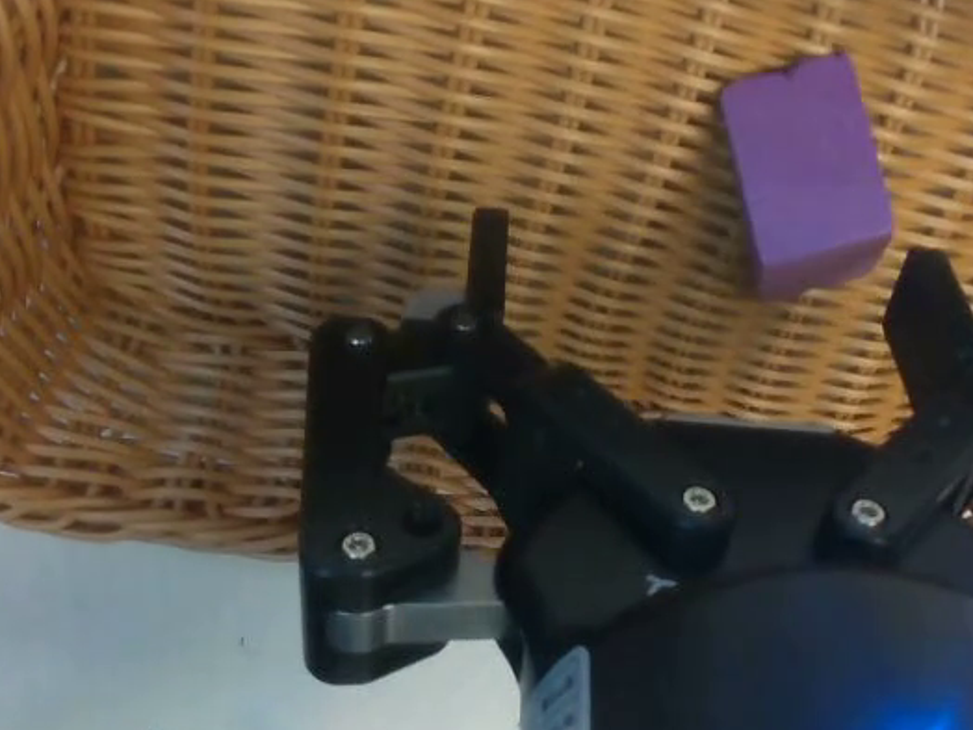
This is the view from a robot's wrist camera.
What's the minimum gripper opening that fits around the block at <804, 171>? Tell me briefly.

Approximately 3.0 centimeters.

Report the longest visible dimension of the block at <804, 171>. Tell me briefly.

Around 5.3 centimeters long.

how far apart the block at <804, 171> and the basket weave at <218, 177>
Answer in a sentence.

The distance is about 13.3 centimeters.

